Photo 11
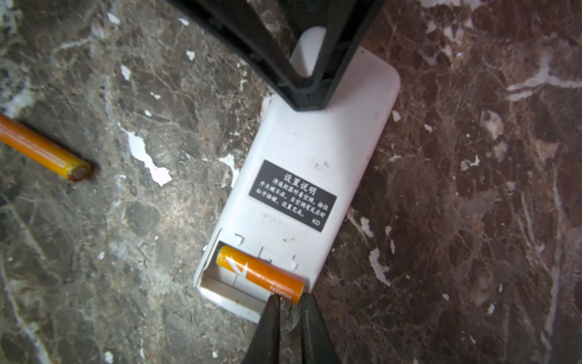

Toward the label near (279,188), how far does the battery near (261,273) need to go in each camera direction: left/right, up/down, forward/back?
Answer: Right 0.8cm, up 3.5cm, forward 0.1cm.
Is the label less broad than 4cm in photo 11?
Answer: Yep.
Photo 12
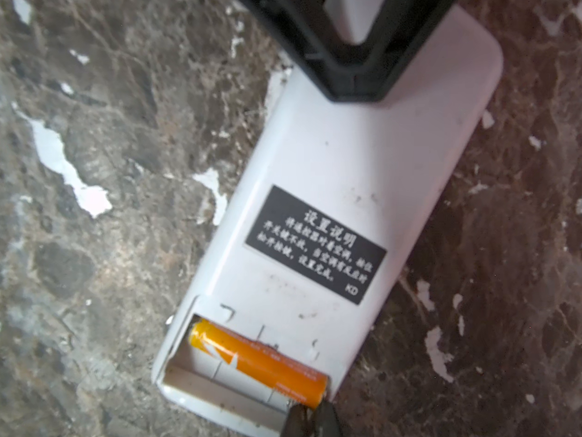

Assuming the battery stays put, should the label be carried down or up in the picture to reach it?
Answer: Down.
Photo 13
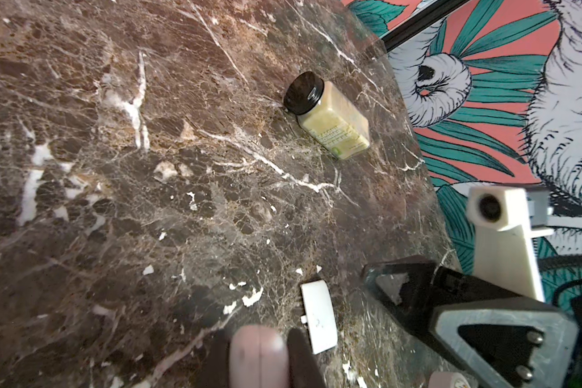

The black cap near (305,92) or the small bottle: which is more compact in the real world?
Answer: The black cap.
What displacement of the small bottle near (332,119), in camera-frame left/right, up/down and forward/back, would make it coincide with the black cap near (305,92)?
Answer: Left 2.9cm, up 2.5cm, back 1.0cm.
